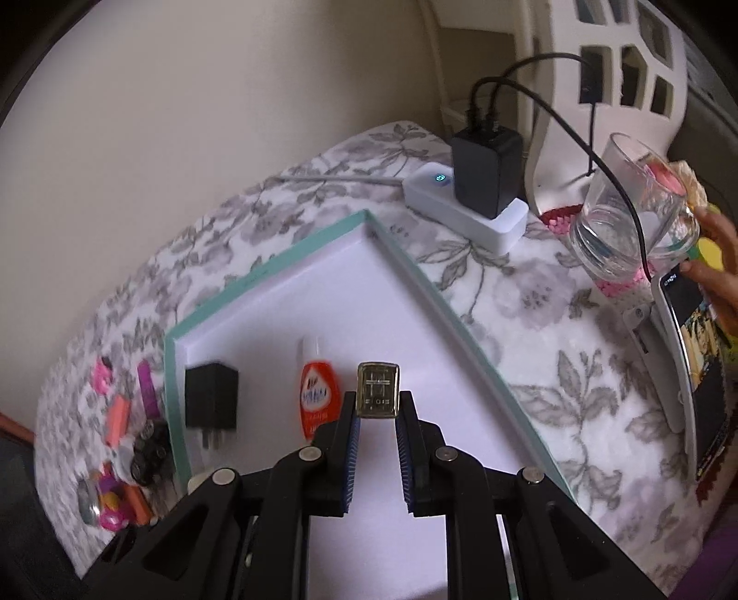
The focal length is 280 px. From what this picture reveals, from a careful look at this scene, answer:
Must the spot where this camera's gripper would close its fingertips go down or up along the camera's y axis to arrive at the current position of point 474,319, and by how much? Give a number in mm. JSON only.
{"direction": "up", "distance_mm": 41}

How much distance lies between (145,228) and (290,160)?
0.278 meters

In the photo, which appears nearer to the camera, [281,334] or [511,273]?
[511,273]

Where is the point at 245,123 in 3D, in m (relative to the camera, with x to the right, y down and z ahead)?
(-0.191, -0.298, 0.310)

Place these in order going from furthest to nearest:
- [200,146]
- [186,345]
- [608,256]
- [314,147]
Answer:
[314,147]
[200,146]
[186,345]
[608,256]

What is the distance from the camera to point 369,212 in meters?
0.228

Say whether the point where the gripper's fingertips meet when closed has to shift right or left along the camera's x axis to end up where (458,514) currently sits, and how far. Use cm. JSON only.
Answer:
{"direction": "right", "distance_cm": 1.8}

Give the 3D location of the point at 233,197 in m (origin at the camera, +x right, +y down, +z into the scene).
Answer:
(-0.221, -0.201, 0.374)

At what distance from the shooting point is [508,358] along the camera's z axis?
0.177 metres

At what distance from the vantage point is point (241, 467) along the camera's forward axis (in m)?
0.180

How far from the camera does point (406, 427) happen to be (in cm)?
9.5

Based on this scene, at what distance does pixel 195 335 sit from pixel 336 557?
0.765 ft

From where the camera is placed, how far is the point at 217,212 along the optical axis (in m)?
0.363

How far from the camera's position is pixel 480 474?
67 millimetres

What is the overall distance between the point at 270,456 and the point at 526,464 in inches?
6.80

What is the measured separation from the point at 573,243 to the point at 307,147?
0.395 m

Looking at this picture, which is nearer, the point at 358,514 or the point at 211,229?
the point at 358,514

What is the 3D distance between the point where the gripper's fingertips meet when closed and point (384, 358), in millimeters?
69

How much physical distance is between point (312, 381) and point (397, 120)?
445 mm

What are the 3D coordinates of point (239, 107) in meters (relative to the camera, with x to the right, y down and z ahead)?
(-0.195, -0.316, 0.287)

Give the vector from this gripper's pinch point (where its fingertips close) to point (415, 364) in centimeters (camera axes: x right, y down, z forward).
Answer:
(2.7, -1.0, 6.0)

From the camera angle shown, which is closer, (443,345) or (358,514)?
(358,514)

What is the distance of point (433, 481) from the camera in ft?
0.233

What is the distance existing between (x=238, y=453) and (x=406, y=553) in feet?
0.465

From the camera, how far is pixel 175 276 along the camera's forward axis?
0.319 m

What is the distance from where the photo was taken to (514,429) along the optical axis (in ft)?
0.496

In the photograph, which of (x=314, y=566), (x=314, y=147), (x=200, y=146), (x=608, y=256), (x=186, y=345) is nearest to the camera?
(x=314, y=566)
